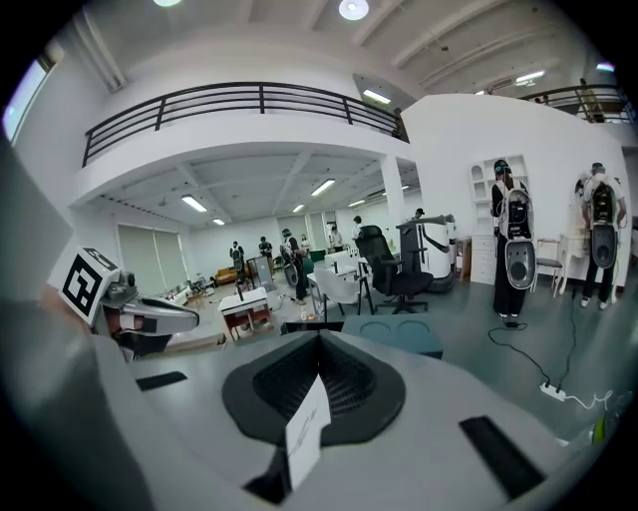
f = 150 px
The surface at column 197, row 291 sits 11.9 ft from the camera.
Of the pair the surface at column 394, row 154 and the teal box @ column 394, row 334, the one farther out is the surface at column 394, row 154.
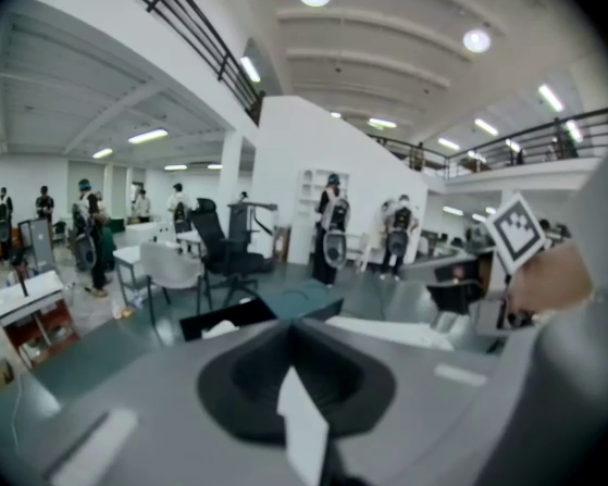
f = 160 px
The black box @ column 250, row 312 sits 1.5 ft from the camera.
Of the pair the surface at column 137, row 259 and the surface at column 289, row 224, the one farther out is the surface at column 289, row 224.
